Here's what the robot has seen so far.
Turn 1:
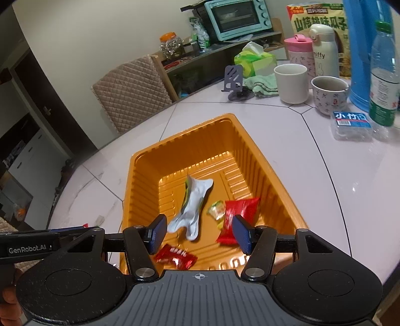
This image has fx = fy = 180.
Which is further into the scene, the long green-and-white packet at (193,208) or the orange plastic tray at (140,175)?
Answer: The orange plastic tray is more distant.
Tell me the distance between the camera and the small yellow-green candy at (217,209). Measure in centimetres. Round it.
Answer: 27 centimeters.
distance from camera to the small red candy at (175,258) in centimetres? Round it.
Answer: Somewhere near 23 centimeters.
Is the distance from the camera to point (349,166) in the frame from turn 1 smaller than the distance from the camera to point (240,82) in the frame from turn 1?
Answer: Yes.
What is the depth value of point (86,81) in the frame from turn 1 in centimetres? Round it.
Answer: The depth is 109 centimeters.
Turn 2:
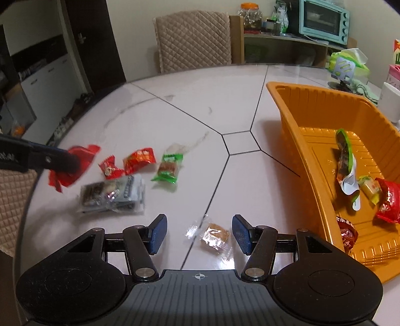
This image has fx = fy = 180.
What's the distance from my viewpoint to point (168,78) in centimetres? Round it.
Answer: Maybe 47 centimeters.
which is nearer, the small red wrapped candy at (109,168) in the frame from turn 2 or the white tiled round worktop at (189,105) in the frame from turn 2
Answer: The small red wrapped candy, by the look of it.
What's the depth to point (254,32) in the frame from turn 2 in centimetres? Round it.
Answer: I'd say 76 centimeters.
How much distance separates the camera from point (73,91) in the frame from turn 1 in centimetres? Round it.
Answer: Roughly 109 centimeters from the viewpoint.
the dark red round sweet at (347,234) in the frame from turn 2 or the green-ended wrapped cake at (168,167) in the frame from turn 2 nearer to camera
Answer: Pretty sure it's the dark red round sweet.
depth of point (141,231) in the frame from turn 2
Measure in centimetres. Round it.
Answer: The depth is 9 centimeters.
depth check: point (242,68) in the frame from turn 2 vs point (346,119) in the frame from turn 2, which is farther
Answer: It would be point (242,68) in the frame from turn 2.
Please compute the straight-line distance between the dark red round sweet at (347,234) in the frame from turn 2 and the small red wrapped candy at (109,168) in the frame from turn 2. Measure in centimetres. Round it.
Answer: It comes to 28 centimeters.
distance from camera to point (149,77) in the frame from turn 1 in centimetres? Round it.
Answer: Close to 104 centimeters.
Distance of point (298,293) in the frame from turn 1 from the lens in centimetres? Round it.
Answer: 4 centimeters or so.
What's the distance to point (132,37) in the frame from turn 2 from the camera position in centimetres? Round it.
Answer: Maybe 98 centimeters.
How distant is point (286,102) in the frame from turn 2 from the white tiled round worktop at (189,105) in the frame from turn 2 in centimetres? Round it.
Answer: Close to 18 centimeters.
